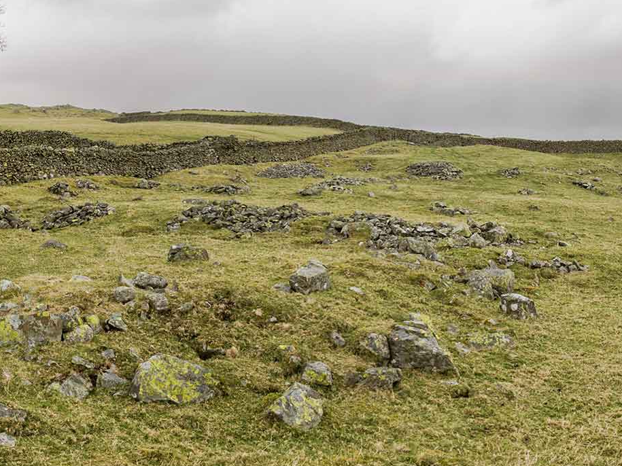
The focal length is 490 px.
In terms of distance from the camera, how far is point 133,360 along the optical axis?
10.3 m

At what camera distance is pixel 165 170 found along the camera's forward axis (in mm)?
45521

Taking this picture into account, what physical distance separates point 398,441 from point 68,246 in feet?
55.7

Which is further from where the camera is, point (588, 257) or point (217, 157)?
point (217, 157)

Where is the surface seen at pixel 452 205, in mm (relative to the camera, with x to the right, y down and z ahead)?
(9621, -1870, 35614)

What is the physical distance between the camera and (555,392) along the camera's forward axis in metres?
11.5

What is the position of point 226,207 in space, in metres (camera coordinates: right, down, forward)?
(-4.75, -1.40, 26.89)

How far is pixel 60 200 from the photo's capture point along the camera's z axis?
97.7 feet

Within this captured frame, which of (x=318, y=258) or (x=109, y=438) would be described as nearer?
(x=109, y=438)

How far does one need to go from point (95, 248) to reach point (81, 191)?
15.6 metres

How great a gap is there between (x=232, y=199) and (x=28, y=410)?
2530cm

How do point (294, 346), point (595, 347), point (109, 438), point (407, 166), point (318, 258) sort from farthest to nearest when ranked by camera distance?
point (407, 166), point (318, 258), point (595, 347), point (294, 346), point (109, 438)

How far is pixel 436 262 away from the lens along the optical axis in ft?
65.3

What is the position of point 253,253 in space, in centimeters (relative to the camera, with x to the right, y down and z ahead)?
(-241, 84, 2023)

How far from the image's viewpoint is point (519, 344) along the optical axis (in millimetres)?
14102

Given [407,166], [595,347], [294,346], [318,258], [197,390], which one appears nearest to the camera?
[197,390]

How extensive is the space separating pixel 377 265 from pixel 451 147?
61.8 metres

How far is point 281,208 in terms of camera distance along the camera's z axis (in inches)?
1074

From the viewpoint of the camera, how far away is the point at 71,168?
38.2m

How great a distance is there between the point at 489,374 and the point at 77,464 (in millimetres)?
9239

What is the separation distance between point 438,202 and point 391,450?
28963mm

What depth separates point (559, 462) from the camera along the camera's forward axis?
874cm

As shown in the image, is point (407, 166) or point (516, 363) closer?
point (516, 363)
